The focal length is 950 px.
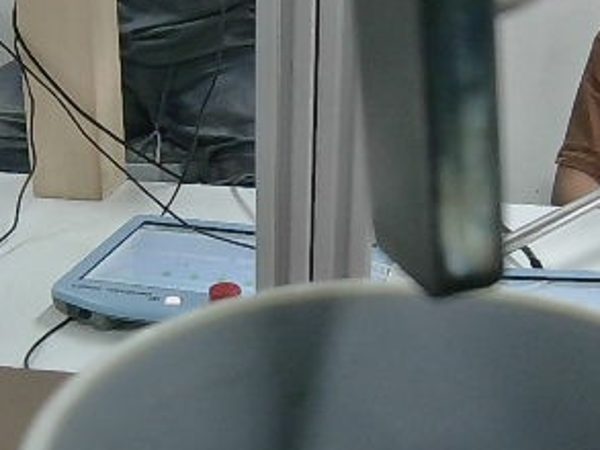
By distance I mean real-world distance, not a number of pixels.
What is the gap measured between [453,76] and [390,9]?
0.043ft

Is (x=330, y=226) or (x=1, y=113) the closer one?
(x=330, y=226)

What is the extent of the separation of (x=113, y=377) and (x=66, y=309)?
79.4 centimetres

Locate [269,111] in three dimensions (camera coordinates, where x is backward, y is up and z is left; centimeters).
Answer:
(-47.9, 5.7, 1.5)

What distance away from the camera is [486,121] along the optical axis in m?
0.130

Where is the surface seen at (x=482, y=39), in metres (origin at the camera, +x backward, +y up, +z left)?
(-0.120, 0.023, -0.023)

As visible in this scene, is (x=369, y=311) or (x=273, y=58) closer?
(x=369, y=311)

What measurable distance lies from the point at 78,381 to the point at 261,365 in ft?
0.098

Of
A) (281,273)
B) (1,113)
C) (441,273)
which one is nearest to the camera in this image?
(441,273)

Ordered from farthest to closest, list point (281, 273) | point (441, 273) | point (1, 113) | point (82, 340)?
point (1, 113)
point (82, 340)
point (281, 273)
point (441, 273)

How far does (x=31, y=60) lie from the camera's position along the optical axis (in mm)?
1155

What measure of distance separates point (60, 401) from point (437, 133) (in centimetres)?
5.9

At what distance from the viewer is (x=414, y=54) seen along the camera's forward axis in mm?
122

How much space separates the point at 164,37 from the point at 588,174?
2.273 feet

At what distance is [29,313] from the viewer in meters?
0.903

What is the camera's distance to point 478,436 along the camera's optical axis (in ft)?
0.461

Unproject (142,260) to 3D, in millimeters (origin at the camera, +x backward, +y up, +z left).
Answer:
(-948, -36, 157)

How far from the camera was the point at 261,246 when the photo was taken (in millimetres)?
505

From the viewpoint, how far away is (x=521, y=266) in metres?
0.974

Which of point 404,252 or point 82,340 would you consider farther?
point 82,340

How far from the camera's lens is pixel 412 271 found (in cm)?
14.2

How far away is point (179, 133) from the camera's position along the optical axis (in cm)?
147.0

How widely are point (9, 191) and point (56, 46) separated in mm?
212
